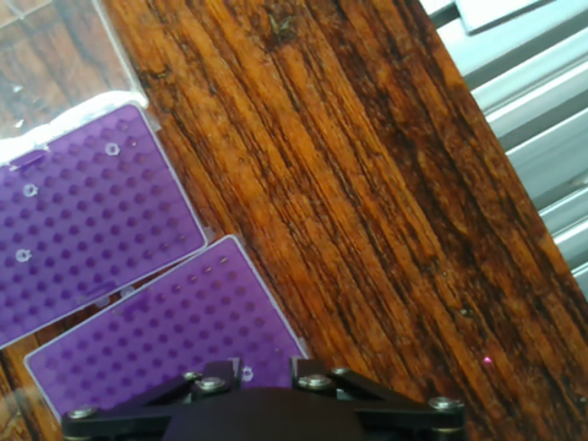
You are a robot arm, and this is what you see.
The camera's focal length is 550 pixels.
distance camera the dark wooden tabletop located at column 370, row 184 about 31.8 cm
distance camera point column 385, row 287 about 32.0 cm
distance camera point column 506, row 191 about 32.0 cm
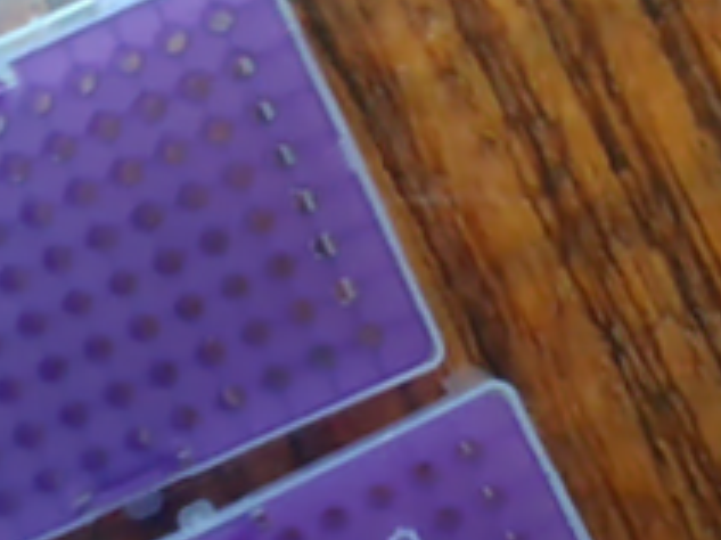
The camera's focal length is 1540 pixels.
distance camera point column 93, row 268 about 27.3 cm
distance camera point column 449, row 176 about 32.0 cm
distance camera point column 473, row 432 about 27.3 cm
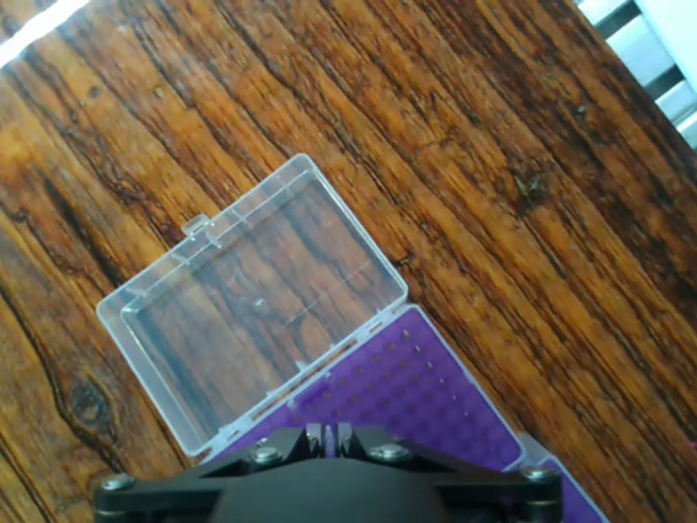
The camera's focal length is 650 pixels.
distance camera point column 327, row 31 about 33.5 cm
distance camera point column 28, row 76 about 33.5 cm
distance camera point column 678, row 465 about 33.3 cm
